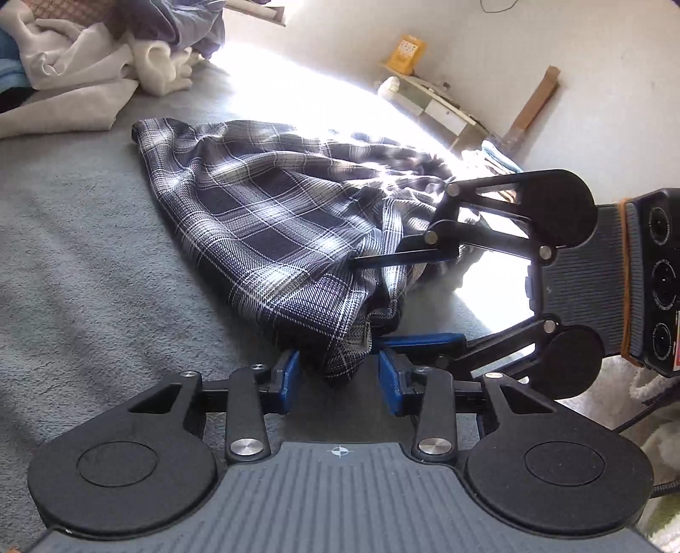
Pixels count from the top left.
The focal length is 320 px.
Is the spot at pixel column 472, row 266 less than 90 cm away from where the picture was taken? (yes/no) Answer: Yes
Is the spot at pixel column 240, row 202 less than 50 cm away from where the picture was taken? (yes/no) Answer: Yes
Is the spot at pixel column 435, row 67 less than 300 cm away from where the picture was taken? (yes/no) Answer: Yes
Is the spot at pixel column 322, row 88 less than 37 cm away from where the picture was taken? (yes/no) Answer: No
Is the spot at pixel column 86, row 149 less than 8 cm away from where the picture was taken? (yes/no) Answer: No
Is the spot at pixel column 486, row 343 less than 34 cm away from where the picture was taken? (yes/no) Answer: Yes
